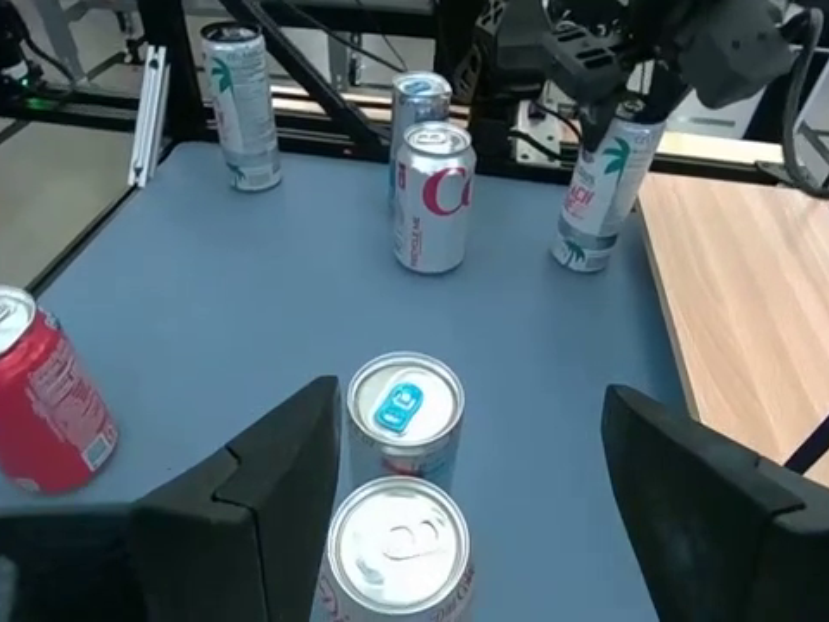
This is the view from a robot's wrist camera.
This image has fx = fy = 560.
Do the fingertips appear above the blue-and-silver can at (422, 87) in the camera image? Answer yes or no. no
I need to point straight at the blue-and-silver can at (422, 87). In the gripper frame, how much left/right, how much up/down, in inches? 0.6 in left / 2.8 in up
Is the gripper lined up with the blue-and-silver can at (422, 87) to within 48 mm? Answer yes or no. no
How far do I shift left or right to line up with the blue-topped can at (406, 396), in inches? 0.8 in left
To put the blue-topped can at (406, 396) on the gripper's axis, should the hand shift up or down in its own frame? down
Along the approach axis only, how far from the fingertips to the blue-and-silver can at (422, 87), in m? roughly 0.440 m
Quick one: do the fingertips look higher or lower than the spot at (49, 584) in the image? higher
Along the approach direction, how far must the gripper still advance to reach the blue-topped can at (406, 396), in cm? roughly 12.5 cm
